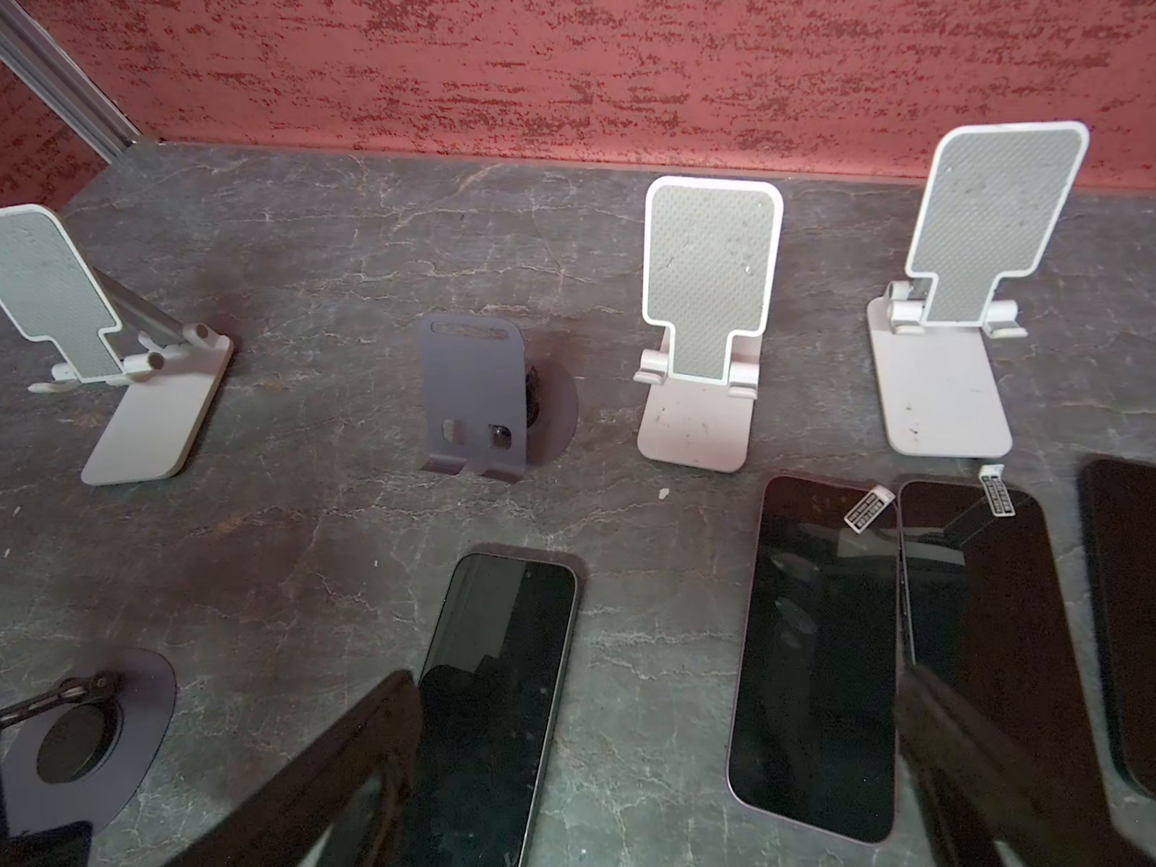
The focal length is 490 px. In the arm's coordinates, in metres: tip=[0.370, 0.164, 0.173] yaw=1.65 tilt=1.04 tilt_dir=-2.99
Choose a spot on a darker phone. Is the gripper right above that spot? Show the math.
Darker phone: at (810, 763)
Where the gripper would land: (692, 738)
Error right in the picture ≈ 0.051 m
Error up in the picture ≈ -0.009 m
Picture right, in the arm's axes = (cos(yaw), sin(yaw)) = (cos(1.65), sin(1.65)) = (-0.079, 0.997)
Picture up, in the arm's axes = (-sin(yaw), cos(yaw)) = (-0.997, -0.079)
Move = error right × picture right + error up × picture up = 0.051 × (-0.079, 0.997) + (-0.009) × (-0.997, -0.079) = (0.005, 0.052) m
Target = tip + move = (0.370, 0.164) + (0.005, 0.052) = (0.375, 0.216) m
Length of the move = √(0.005² + 0.052²) = 0.052 m
Lined up (within 0.02 m)? 0.052 ≥ 0.02, so no
